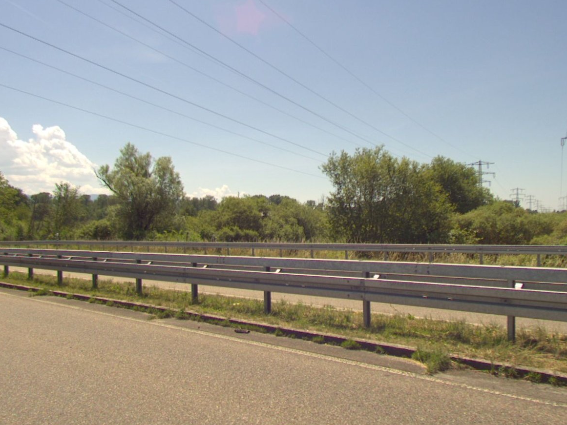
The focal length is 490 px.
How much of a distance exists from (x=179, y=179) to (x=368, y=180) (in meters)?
28.1

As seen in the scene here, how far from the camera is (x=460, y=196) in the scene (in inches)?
2225

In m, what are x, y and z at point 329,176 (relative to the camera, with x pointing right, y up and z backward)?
(3.09, 2.32, -32.64)

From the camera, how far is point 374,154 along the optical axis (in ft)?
107

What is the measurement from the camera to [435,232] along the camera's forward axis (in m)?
32.3

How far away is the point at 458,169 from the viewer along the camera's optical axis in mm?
61361

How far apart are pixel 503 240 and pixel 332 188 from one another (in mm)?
13736

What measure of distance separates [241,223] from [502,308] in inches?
1633

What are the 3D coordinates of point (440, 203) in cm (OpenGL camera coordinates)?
(1077, 61, -3359)

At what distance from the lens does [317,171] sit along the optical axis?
3252cm

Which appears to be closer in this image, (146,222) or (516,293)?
(516,293)

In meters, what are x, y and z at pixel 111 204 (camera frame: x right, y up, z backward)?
(-20.71, 0.96, -58.46)

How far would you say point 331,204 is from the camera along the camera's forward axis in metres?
31.6

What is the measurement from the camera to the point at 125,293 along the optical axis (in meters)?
11.6

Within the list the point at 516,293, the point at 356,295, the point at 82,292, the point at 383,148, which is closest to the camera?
the point at 516,293

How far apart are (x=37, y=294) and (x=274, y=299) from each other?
5.94 meters

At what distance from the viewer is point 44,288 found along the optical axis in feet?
43.8

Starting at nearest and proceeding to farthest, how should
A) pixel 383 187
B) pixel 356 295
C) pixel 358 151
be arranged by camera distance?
pixel 356 295, pixel 383 187, pixel 358 151

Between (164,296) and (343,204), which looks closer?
(164,296)

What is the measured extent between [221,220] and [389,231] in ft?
71.0

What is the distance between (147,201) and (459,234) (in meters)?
34.3

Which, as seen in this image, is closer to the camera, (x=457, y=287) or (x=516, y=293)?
(x=516, y=293)

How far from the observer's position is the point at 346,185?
3201 centimetres
